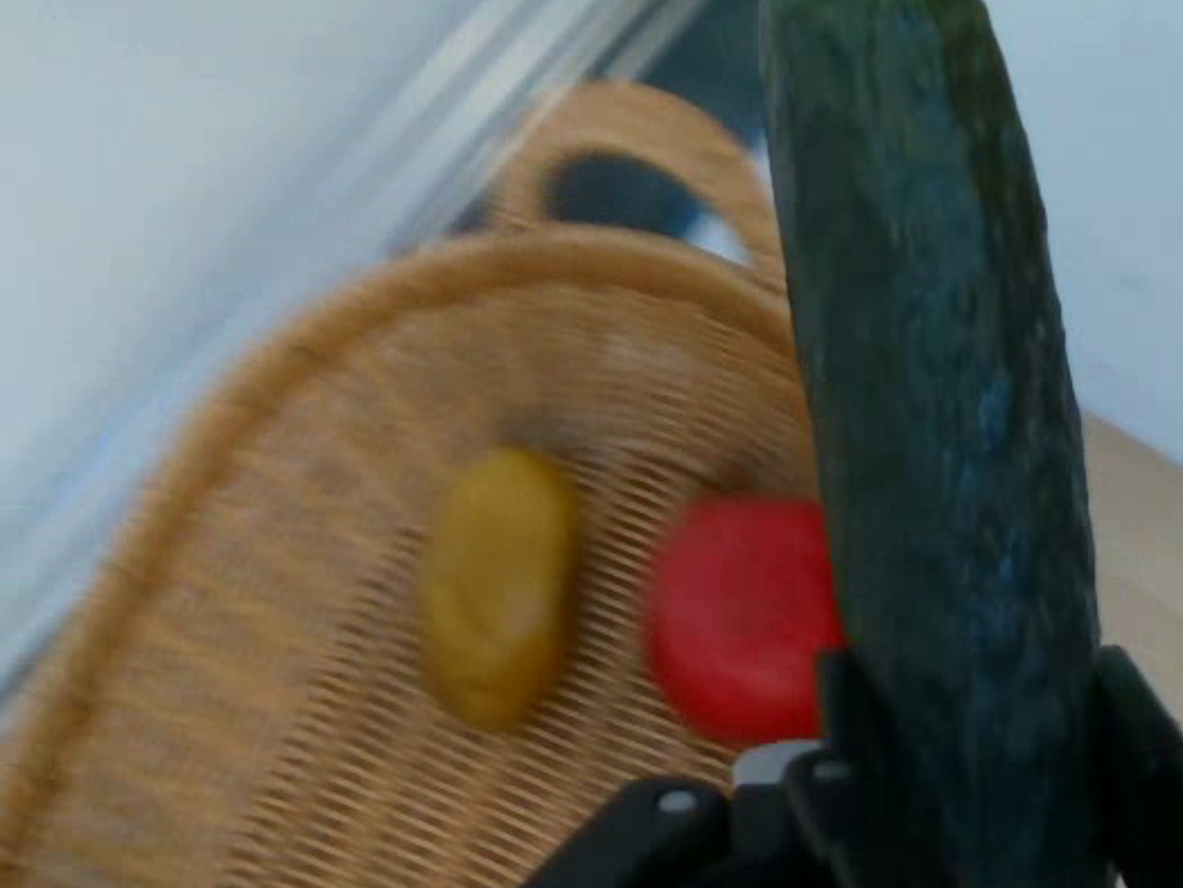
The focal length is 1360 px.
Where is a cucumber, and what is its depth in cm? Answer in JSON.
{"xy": [910, 206], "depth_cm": 14.8}
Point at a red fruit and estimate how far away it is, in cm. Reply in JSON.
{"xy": [746, 608], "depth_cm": 39.3}
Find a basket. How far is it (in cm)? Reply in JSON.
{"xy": [253, 834], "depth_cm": 46.2}
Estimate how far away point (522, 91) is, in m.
0.634
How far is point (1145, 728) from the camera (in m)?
0.150
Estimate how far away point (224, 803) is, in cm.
46.4
